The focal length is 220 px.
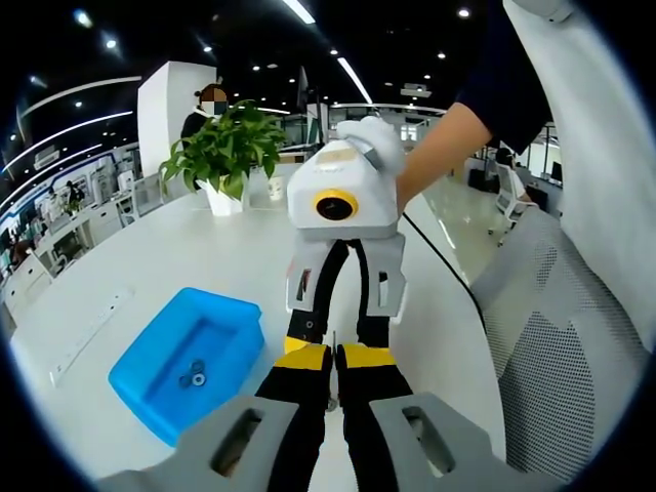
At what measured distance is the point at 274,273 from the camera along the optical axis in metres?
0.35

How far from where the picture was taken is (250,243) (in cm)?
44.2

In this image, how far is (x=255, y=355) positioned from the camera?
0.20 meters

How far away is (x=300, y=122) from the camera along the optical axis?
4.65 metres

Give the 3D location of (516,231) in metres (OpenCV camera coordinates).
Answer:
(0.264, -0.023, 0.226)

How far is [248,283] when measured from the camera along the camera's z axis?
1.055 ft

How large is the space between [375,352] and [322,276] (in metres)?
0.08

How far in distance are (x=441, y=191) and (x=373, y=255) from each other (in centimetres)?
440.2

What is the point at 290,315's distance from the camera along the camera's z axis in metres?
0.26

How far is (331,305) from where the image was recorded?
27.6cm

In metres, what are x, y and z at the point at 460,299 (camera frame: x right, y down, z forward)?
(0.185, 0.075, 0.266)

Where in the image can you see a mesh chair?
(554,308)

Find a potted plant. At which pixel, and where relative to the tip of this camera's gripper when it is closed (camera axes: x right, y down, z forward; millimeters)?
(231, 154), offset (-232, -270, 305)

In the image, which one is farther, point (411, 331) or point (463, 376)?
point (411, 331)

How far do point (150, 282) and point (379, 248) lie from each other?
42.8cm

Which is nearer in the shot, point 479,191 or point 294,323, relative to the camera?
point 294,323

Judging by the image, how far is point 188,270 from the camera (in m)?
0.35

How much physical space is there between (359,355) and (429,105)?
652.3 cm

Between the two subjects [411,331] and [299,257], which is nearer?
[299,257]
